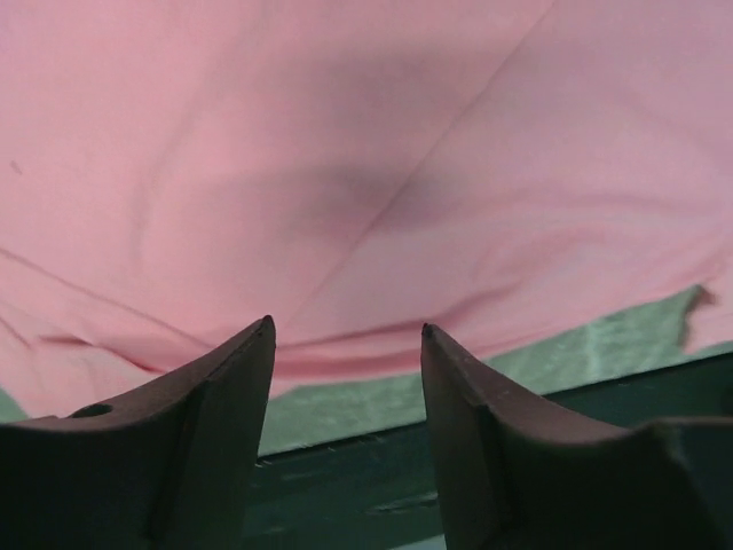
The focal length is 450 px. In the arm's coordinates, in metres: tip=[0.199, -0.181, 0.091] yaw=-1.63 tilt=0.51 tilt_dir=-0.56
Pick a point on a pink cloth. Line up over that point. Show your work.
Pink cloth: pixel (499, 171)
Going straight down, the gripper lands at: (311, 244)
Gap right in the picture ≈ 0.097 m
Gap up in the picture ≈ 0.032 m
Picture right, in the arm's axes = (cos(yaw), sin(yaw)) = (cos(-1.63), sin(-1.63)) = (-0.059, -0.998)
Picture up, in the arm's axes = (-sin(yaw), cos(yaw)) = (0.998, -0.059)
Move = gap right × picture right + gap up × picture up = 0.097 × (-0.059, -0.998) + 0.032 × (0.998, -0.059) = (0.026, -0.099) m
Target = tip + move = (0.199, -0.181) + (0.026, -0.099) = (0.225, -0.280) m
Distance to move = √(0.026² + (-0.099)²) = 0.102 m
Lined up to begin with (within 0.02 m)? 0.102 ≥ 0.02, so no
